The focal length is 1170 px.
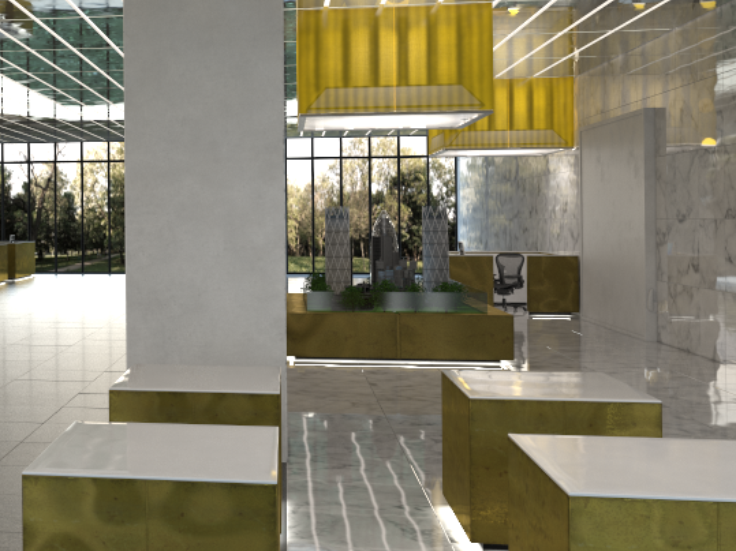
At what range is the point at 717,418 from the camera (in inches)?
620

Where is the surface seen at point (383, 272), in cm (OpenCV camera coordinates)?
(22, -7, 2255)

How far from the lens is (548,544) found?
6.40 meters

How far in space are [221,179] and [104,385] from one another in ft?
20.0

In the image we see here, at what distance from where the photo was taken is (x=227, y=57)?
11.7 m

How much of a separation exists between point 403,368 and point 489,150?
13.1 metres

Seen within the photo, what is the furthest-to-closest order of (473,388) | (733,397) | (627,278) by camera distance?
(627,278), (733,397), (473,388)

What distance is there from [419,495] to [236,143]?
3780mm

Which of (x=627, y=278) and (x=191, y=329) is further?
(x=627, y=278)

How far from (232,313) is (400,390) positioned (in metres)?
5.78

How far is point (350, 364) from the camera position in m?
20.0

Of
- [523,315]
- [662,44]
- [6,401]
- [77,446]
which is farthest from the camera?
[523,315]

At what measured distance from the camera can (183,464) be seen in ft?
20.1

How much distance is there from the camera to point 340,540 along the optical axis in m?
9.16

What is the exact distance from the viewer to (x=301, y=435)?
1342cm

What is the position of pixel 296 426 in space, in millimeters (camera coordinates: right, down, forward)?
(-855, 1769, 14019)

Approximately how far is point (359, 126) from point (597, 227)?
8210 millimetres

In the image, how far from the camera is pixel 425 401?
1628 centimetres

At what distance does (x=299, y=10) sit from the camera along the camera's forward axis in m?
19.5

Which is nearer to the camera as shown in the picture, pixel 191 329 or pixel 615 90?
pixel 191 329

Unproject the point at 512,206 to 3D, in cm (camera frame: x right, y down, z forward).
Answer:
(436, -222, 3935)

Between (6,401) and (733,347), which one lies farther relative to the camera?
(733,347)

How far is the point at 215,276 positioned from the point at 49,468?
237 inches
